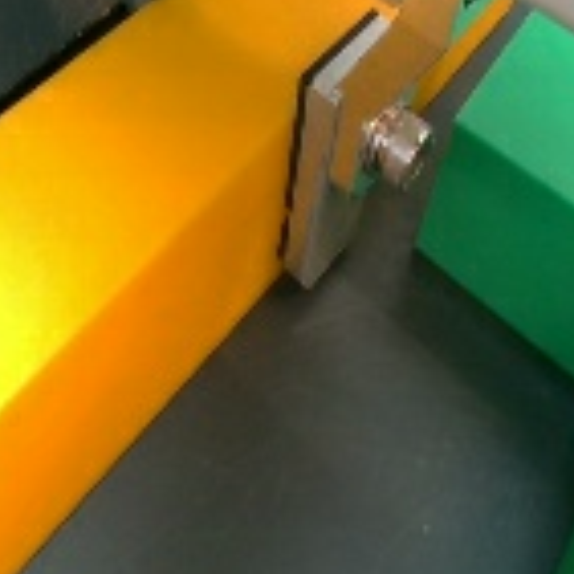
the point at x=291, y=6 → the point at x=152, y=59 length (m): 0.030
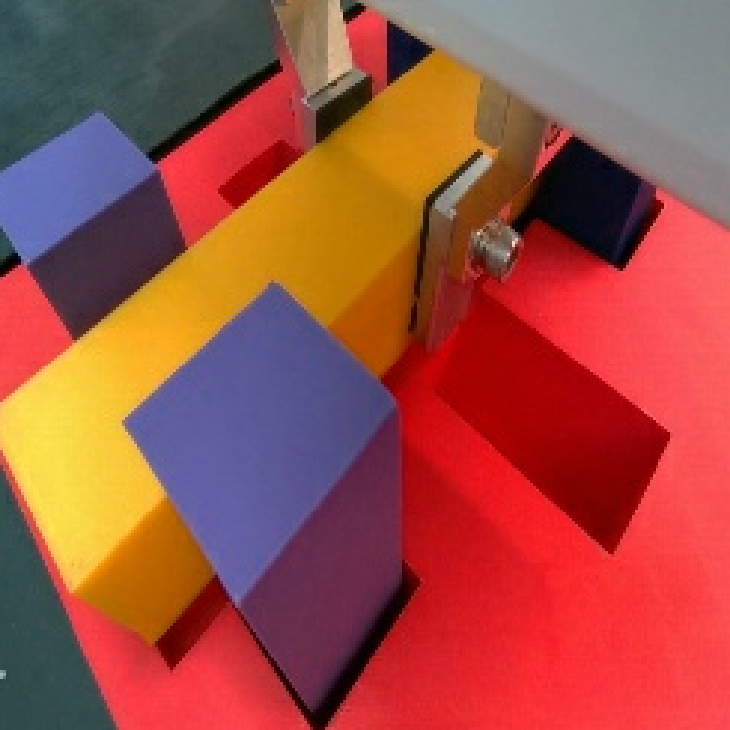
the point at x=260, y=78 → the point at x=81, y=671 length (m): 0.288
